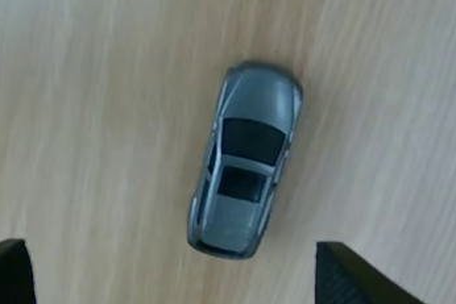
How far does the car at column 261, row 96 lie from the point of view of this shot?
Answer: Depth: 160 mm.
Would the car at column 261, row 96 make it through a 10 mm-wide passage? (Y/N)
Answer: N
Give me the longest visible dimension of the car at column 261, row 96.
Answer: Roughly 65 mm at its longest.
